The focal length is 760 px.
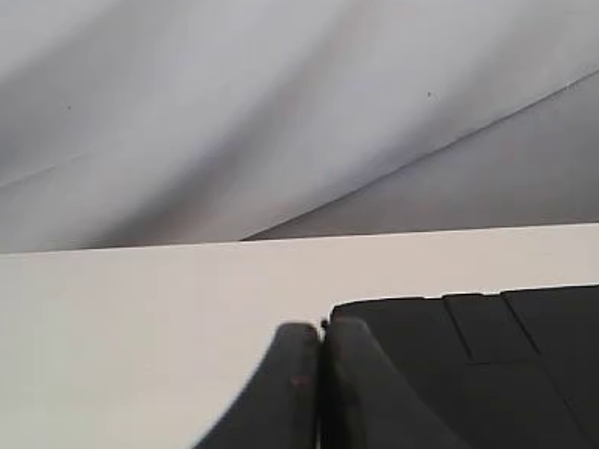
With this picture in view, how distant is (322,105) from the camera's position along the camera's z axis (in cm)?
86.2

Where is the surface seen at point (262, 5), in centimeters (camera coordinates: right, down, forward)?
(-4.0, -23.8, 81.6)

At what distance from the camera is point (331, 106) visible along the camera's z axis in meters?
0.86

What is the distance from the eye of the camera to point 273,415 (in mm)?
86

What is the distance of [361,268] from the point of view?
637 millimetres

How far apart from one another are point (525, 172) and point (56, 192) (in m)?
0.56

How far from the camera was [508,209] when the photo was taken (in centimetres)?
94.3

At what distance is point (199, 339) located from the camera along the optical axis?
54.5cm

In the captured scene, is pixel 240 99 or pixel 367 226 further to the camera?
pixel 367 226

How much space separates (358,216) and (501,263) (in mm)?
314

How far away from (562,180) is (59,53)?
61.0 centimetres

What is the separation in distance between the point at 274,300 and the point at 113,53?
388 mm

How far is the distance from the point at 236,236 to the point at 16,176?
10.30 inches

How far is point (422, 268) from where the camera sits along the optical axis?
0.63 meters

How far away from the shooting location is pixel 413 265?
0.64m

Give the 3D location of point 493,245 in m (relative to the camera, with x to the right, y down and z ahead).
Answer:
(0.171, 0.018, 0.665)

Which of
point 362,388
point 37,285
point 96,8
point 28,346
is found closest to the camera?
point 362,388

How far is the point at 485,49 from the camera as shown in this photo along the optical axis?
852mm

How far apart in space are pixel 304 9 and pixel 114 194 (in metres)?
0.31

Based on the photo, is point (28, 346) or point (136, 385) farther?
point (28, 346)

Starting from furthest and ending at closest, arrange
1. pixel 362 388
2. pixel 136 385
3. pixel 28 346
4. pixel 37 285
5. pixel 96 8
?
pixel 96 8 > pixel 37 285 > pixel 28 346 > pixel 136 385 > pixel 362 388

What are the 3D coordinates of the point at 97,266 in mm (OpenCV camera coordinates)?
(-175, 36, 662)
